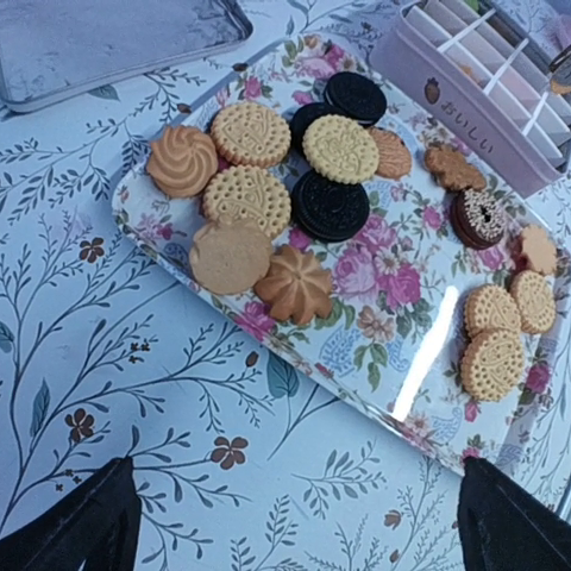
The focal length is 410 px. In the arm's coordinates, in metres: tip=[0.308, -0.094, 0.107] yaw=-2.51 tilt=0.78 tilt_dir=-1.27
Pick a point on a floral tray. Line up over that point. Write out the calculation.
Floral tray: pixel (387, 351)
Spot straight below the gripper: (234, 441)
Offset right in the image ≈ 0.087 m
Offset up in the image ≈ 0.049 m
Image right, in the arm's axes = (cos(yaw), sin(yaw)) = (cos(-2.51), sin(-2.51)) = (-0.807, -0.590)
Image up, in the arm's axes = (-sin(yaw), cos(yaw)) = (0.590, -0.807)
Move = offset right × image right + offset up × image up = 0.087 × (-0.807, -0.590) + 0.049 × (0.590, -0.807) = (-0.041, -0.091) m
Goal = tip + move = (0.308, -0.094) + (-0.041, -0.091) = (0.267, -0.185) m
Length of the move = √((-0.041)² + (-0.091)²) = 0.100 m
Lined up to begin with (within 0.02 m)? 0.100 ≥ 0.02, so no
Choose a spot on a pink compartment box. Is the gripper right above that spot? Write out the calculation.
Pink compartment box: pixel (482, 50)
Spot straight below the gripper: (234, 441)
Offset right in the image ≈ 0.191 m
Offset up in the image ≈ 0.301 m
Image right, in the arm's axes = (cos(yaw), sin(yaw)) = (cos(-2.51), sin(-2.51)) = (-0.807, -0.590)
Image up, in the arm's axes = (-sin(yaw), cos(yaw)) = (0.590, -0.807)
Move = offset right × image right + offset up × image up = 0.191 × (-0.807, -0.590) + 0.301 × (0.590, -0.807) = (0.023, -0.356) m
Goal = tip + move = (0.308, -0.094) + (0.023, -0.356) = (0.331, -0.450) m
Length of the move = √(0.023² + (-0.356)²) = 0.357 m
Lined up (within 0.02 m)? 0.357 ≥ 0.02, so no
